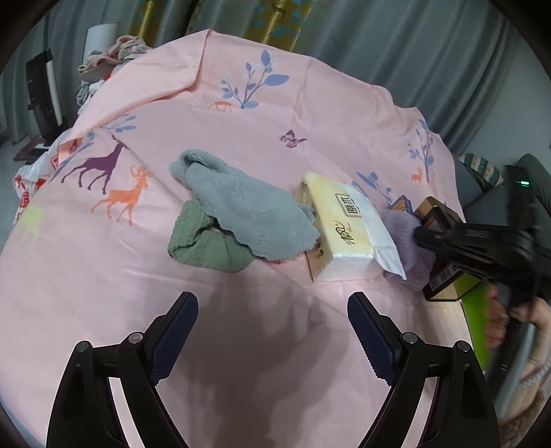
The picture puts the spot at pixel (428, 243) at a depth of 18.9 cm.
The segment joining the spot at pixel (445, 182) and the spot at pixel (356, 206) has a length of 65.4 cm.
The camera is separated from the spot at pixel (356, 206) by 22.5 cm.
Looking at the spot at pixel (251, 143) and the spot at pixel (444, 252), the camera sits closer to the spot at pixel (444, 252).
